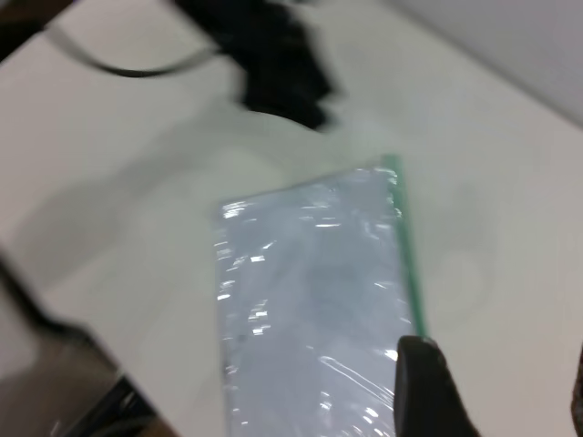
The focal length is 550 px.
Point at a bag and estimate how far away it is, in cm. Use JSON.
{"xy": [309, 292], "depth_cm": 64.6}
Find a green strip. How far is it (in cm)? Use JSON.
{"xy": [409, 263], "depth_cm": 63.5}
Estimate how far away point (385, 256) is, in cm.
64.3
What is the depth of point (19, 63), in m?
0.868
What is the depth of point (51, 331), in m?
0.695
